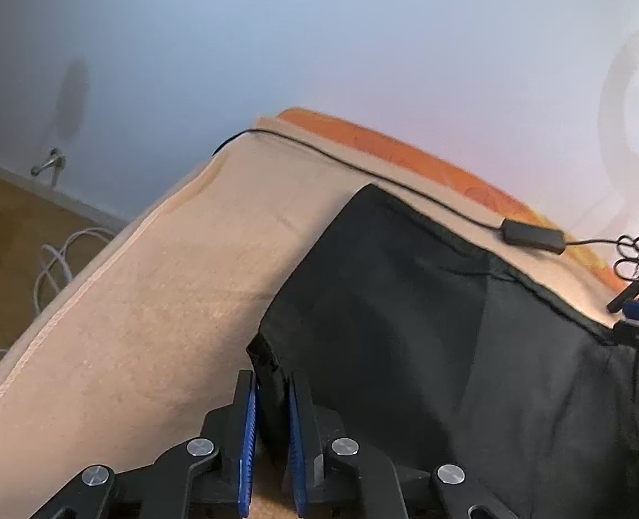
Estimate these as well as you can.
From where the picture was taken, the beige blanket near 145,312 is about 6 in away.
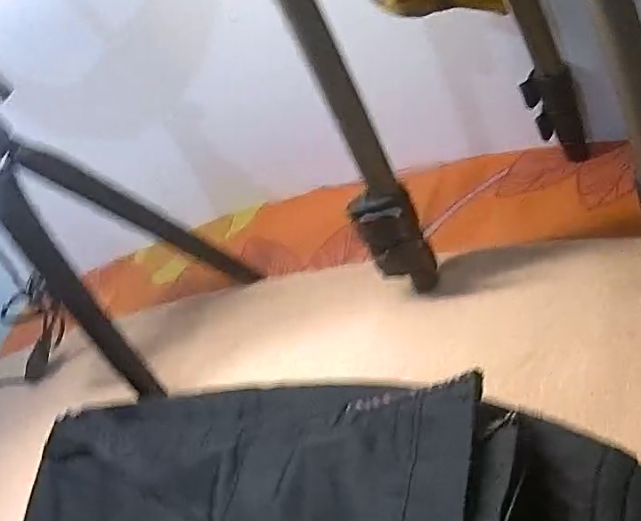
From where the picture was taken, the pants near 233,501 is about 7 in away.
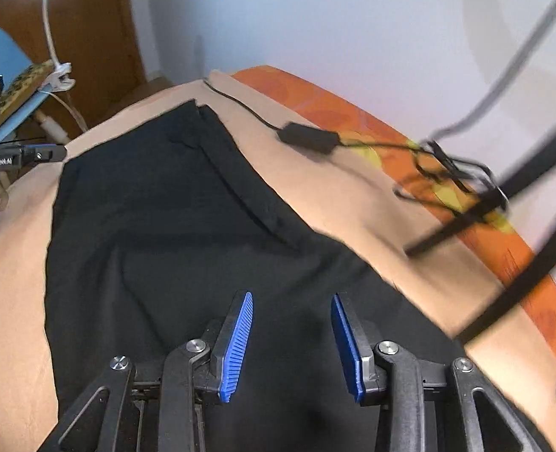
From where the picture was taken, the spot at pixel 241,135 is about 11 in away.
